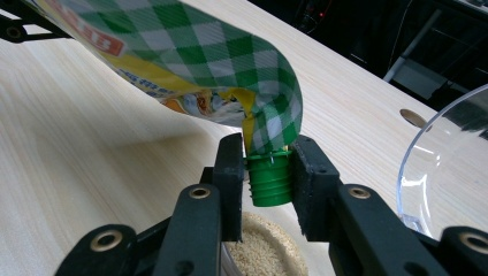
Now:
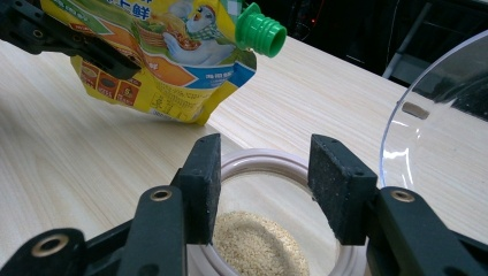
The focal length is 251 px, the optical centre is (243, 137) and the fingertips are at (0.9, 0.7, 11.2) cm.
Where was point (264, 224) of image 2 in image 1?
[268, 227]
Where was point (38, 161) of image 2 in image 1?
[38, 139]
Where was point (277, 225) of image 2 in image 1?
[280, 229]
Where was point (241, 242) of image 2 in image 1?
[247, 245]
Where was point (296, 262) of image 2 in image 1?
[297, 268]
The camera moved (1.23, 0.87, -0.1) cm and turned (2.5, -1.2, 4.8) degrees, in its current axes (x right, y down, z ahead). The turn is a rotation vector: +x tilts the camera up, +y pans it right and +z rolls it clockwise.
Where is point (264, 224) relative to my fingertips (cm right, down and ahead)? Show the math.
Same point in image 1: (268, 227)
Lens distortion: small
With the camera's turn undone = (268, 227) rotated by (-2.5, 1.2, -4.8) degrees = (282, 237)
Shift in x = 282 - 264 = 18 px
Pixels from centre = 282 - 243 = 39 px
Depth = (focal length × move right - pixels from centre × move ahead) / shift = (251 × 1.23 - 39 × (-0.1)) / 18 = (308.73 - (-3.9)) / 18 = 312.63 / 18 = 17.4 cm
Right of the camera = (x - centre x) × depth / focal length = (264 - 243) × 17.4 / 251 = 1.5 cm
Down from the camera = (y - centre y) × depth / focal length = (224 - 137) × 17.4 / 251 = 6.0 cm
From the fingertips = (right, down, depth) - fingertips = (1.5, 6.0, 17.4) - (0.9, 0.7, 11.2) = (0.6, 5.3, 6.2) cm
Is that point where the fingertips would close? no
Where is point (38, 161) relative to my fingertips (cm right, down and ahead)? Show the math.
Same point in image 1: (38, 139)
Lens distortion: small
With the camera's turn undone = (38, 139) rotated by (-2.5, 1.2, -4.8) degrees = (47, 167)
Shift in x = 47 - 38 = 9 px, too small to triangulate
Depth by eye ≈ 21.4 cm
Right of the camera ≈ -17.7 cm
Down from the camera ≈ 2.0 cm
From the fingertips = (right, down, depth) - fingertips = (-17.7, 2.0, 21.4) - (0.9, 0.7, 11.2) = (-18.6, 1.3, 10.2) cm
Is that point where the fingertips would close? no
